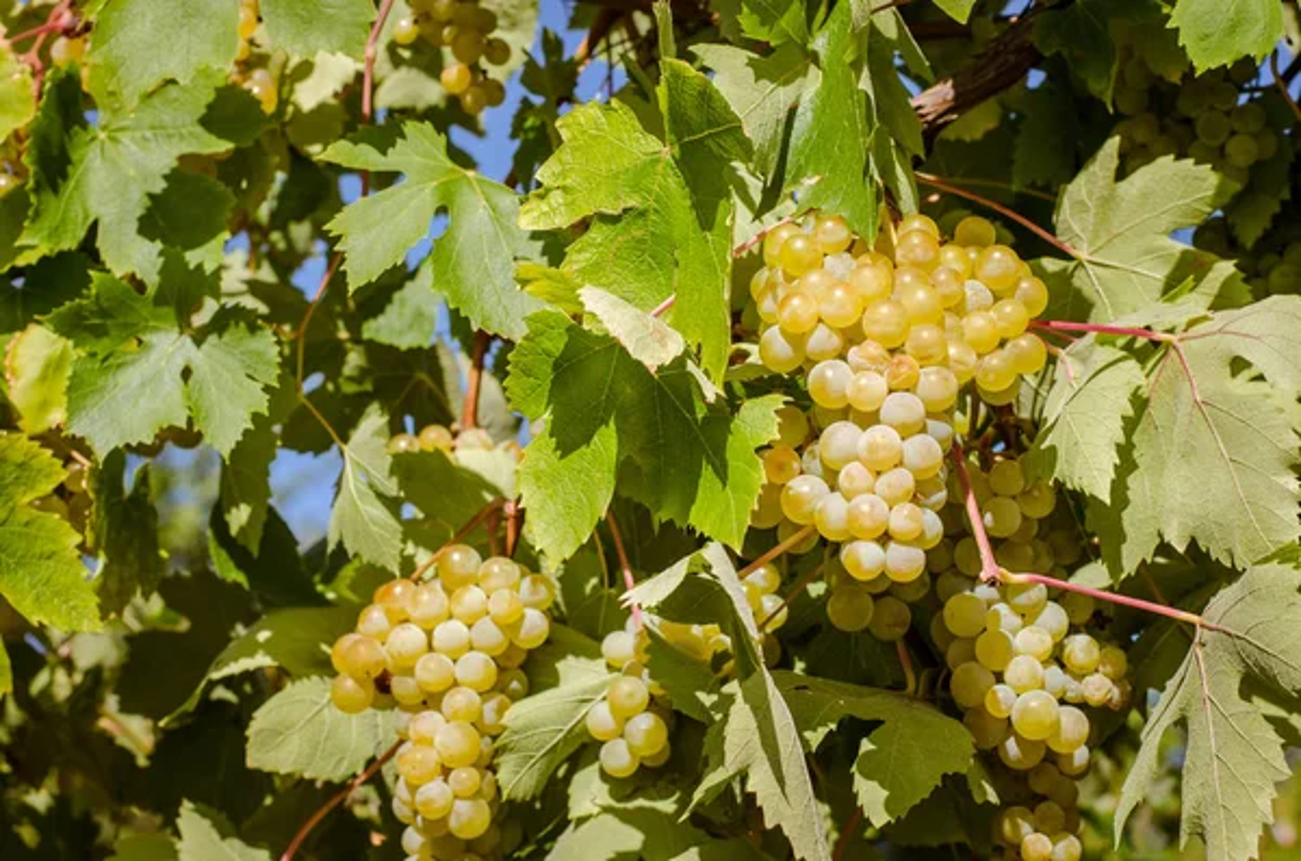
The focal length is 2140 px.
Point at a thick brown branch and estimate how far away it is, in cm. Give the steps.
Pixel: (979, 76)
Endpoints: (922, 124), (1037, 16)
Size in pixels = sqrt((1037 - 922)^2 + (124 - 16)^2) = 158 px
Physical size: about 7.6 cm
Depth = focal length * physical size / size in pixels = 2140 * 7.6 / 158 = 102.9 cm
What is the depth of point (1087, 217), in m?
1.039
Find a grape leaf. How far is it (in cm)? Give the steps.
Pixel: (642, 215)
Endpoints: (582, 107), (725, 363)
Size in pixels = sqrt((725 - 582)^2 + (363 - 107)^2) = 293 px
Physical size: about 11.9 cm
Depth = focal length * physical size / size in pixels = 2140 * 11.9 / 293 = 86.9 cm
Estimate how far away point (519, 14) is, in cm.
134.5
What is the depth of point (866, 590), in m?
0.918
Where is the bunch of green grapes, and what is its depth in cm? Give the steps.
Pixel: (885, 389)
Endpoints: (842, 627), (916, 215)
Size in pixels = sqrt((916 - 842)^2 + (627 - 215)^2) = 419 px
Physical size: about 17.1 cm
Depth = focal length * physical size / size in pixels = 2140 * 17.1 / 419 = 87.3 cm
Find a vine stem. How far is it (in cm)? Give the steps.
Pixel: (1050, 582)
Endpoints: (968, 517), (1221, 630)
Size in pixels = sqrt((1221 - 968)^2 + (630 - 517)^2) = 277 px
Physical size: about 11.3 cm
Depth = focal length * physical size / size in pixels = 2140 * 11.3 / 277 = 87.3 cm
